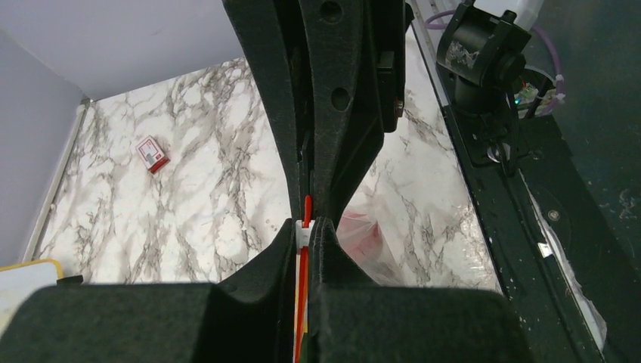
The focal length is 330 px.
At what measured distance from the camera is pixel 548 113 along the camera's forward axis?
42.9 centimetres

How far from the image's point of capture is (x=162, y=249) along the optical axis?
1.624 feet

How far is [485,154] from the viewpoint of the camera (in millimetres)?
422

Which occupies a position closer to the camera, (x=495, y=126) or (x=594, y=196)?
(x=594, y=196)

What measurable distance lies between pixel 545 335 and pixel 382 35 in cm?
34.4

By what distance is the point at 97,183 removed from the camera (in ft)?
1.976

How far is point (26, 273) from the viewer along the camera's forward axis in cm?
47.6

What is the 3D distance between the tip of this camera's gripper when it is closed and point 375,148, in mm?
64

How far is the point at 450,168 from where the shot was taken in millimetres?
434

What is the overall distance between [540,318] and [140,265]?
526mm

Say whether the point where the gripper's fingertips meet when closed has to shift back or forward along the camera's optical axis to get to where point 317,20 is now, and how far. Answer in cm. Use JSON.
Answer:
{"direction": "back", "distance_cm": 3.5}

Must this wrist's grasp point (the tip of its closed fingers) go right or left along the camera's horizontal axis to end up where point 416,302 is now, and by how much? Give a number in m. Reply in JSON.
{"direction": "right", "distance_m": 0.017}

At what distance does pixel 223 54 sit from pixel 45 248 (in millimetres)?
494

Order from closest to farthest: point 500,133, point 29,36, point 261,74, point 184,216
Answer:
point 261,74
point 500,133
point 184,216
point 29,36

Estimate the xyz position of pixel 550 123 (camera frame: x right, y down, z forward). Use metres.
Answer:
(0.295, -0.080, 0.421)

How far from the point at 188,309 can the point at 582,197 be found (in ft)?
1.509

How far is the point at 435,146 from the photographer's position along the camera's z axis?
454 millimetres

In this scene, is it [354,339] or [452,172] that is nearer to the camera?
[354,339]

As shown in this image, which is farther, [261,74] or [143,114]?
[143,114]

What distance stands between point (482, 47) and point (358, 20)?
0.291m

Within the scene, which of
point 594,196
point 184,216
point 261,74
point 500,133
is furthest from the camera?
point 184,216

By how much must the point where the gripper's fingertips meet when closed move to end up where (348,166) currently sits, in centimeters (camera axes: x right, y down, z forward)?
(1.9, -2.8, 1.4)

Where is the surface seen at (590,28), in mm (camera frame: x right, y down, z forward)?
(387, -228, 470)

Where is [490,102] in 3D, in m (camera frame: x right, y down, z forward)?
(0.219, -0.109, 0.425)

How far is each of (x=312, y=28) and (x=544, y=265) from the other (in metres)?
0.370

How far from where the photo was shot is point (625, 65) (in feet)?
1.413

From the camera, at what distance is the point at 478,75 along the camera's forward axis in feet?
1.162
